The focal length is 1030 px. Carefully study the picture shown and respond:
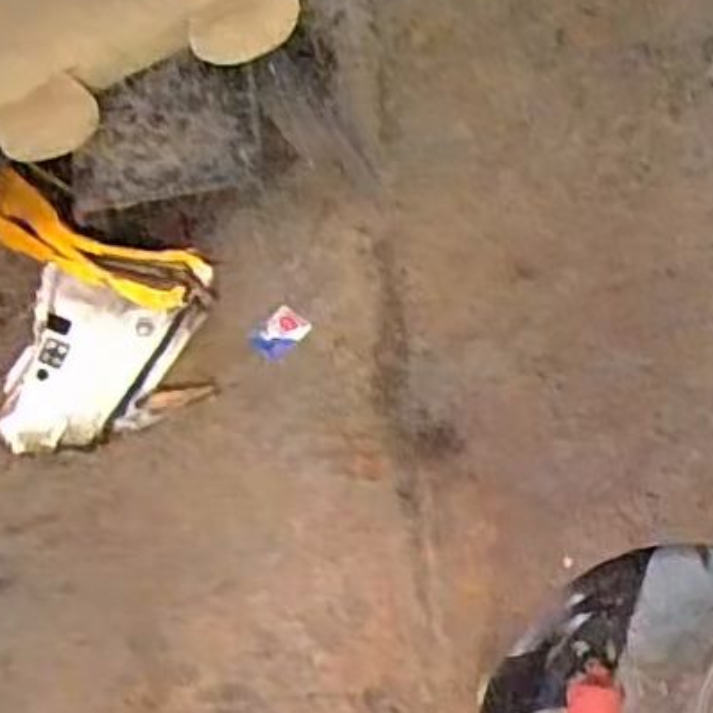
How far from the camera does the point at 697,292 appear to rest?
1337 mm

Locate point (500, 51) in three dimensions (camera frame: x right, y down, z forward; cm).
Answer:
(20.7, -43.3, 147.5)

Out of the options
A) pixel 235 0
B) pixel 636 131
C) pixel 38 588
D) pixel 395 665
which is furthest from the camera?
pixel 636 131

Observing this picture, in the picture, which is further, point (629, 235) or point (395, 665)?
point (629, 235)

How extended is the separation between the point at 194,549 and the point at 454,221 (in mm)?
556

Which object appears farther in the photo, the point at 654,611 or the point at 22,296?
the point at 22,296

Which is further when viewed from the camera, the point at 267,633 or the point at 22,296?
the point at 22,296

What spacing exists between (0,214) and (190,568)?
0.491 meters

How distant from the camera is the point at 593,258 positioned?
1.376m

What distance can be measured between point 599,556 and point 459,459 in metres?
0.214

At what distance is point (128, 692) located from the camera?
122.3 cm

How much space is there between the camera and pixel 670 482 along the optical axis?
48.02 inches

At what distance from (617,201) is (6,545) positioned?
0.913m

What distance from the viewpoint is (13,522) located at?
4.419 feet

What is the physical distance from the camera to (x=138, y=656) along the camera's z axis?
124.2cm

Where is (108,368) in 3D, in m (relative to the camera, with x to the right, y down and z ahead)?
(-0.315, 0.017, 1.390)

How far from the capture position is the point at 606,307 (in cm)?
134.7

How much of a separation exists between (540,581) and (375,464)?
0.256 meters

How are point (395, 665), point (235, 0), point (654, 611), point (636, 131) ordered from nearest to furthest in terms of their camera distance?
1. point (654, 611)
2. point (235, 0)
3. point (395, 665)
4. point (636, 131)

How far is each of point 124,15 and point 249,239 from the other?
1.544 feet

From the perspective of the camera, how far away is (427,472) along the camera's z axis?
1.285 meters

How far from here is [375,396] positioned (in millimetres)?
1351

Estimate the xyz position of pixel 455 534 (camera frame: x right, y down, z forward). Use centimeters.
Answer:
(12.1, 21.6, 123.6)
